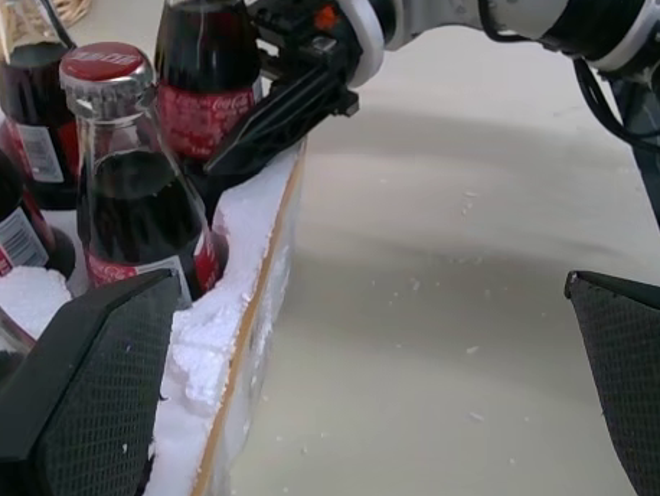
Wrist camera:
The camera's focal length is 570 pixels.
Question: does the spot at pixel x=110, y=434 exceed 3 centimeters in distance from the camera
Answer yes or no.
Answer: yes

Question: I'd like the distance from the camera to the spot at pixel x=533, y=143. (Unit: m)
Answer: 0.468 meters

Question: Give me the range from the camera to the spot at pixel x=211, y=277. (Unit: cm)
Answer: 23.4 centimeters

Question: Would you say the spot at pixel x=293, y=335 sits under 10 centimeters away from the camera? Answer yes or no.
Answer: no

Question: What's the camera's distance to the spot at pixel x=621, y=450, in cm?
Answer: 8.7 centimeters

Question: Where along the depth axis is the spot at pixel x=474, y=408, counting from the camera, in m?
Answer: 0.295 meters

